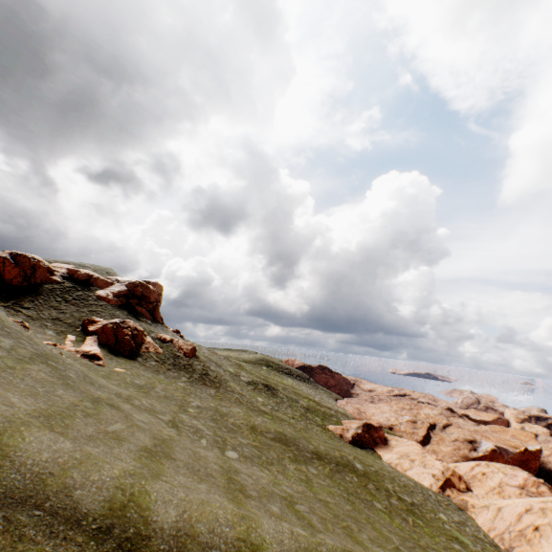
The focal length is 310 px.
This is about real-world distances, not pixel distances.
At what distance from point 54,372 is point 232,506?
9.71m

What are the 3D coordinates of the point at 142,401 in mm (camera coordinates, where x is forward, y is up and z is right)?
(19210, -8098, -8582)

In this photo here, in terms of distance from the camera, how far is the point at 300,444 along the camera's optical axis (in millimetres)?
27264

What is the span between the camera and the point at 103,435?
9.69 metres

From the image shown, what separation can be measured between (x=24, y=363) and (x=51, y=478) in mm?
7989

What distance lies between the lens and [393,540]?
16.3 meters

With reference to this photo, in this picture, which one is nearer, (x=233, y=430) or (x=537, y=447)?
(x=233, y=430)

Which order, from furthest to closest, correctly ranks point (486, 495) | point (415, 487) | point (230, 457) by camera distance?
point (486, 495) → point (415, 487) → point (230, 457)

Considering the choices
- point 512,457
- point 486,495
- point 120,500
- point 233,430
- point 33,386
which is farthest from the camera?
point 512,457

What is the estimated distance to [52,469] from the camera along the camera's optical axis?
6.50 m

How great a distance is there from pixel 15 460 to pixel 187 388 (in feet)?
80.7

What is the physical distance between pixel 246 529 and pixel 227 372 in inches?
1368

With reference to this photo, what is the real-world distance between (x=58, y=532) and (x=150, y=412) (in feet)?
44.7

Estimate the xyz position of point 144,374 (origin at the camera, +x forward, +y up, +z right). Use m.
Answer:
(28.05, -9.30, -12.24)

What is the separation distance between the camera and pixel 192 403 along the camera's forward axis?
25.9 meters

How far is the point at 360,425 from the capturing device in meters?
44.7

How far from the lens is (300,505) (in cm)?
1433

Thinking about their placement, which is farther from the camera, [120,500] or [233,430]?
[233,430]

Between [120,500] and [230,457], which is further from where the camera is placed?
[230,457]

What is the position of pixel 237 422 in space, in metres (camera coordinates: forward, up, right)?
(25.91, -12.69, -3.32)

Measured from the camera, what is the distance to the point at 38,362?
42.8ft

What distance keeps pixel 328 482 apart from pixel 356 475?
500 centimetres

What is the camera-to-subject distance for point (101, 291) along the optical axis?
125ft
